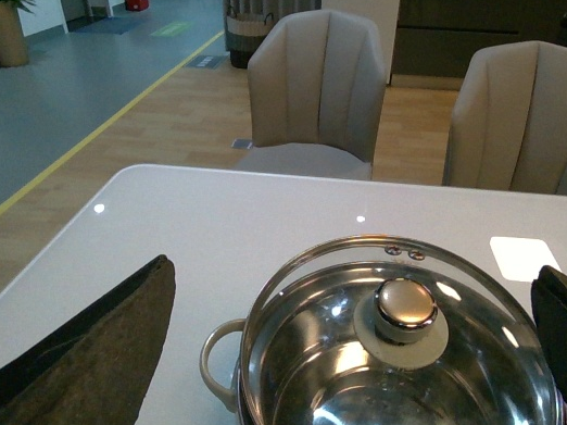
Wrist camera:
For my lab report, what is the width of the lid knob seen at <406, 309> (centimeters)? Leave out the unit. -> 4.4
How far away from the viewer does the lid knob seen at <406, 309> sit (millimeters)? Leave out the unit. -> 301
